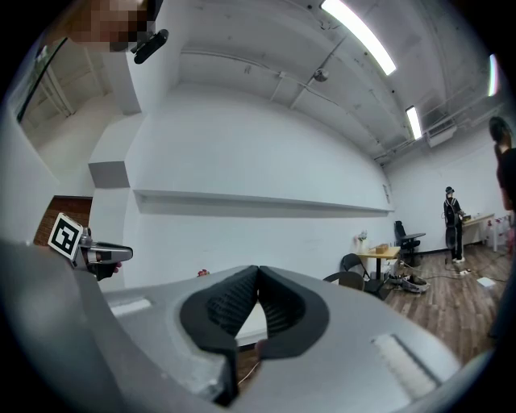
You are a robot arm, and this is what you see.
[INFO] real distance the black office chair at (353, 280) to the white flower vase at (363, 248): 84.4 centimetres.
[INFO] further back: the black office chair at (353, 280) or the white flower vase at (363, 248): The white flower vase.
